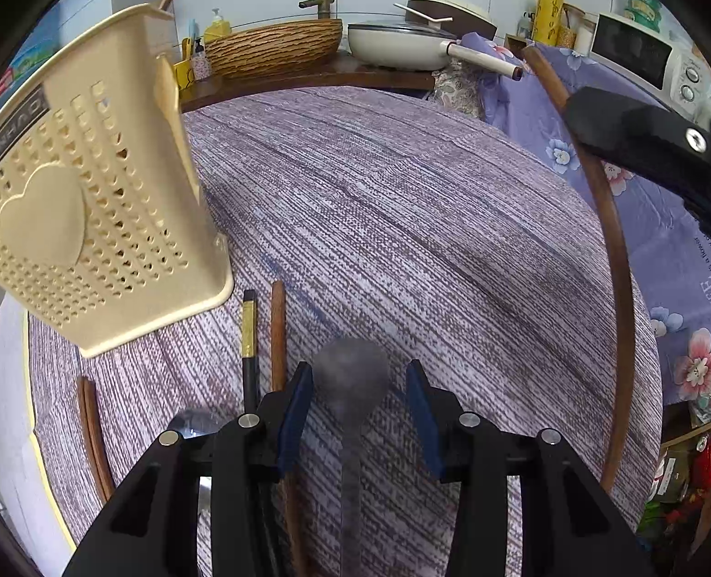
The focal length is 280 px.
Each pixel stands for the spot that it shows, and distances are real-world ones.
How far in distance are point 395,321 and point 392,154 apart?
7.05 inches

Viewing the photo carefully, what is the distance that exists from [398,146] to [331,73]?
0.423 meters

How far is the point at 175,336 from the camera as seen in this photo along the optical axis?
13.4 cm

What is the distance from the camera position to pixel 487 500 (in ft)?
0.142

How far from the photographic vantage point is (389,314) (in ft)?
0.476

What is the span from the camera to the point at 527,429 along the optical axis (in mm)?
107

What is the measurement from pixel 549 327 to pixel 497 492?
5.10 inches

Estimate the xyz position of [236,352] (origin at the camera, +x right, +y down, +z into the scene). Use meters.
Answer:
(-0.061, 0.032, 0.130)

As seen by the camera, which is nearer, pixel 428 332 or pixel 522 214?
pixel 428 332

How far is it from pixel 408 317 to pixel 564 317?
0.107 metres

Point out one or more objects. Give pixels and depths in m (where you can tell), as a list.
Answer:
- brown chopstick (622, 279)
- round table (427, 217): 0.190 m
- gold band (249, 336)
- blurred grey spoon (350, 373): 0.113 m
- cream perforated holder (98, 195)
- metal spoon (194, 422): 0.099 m

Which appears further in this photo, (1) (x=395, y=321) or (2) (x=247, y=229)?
(2) (x=247, y=229)

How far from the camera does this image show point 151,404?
4.32 inches

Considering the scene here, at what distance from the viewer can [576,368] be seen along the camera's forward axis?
124mm

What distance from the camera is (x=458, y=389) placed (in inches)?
4.78

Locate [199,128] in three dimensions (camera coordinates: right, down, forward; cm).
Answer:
(-22.5, -23.3, 31.1)

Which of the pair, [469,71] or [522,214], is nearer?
[522,214]

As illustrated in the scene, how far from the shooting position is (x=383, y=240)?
0.571 ft
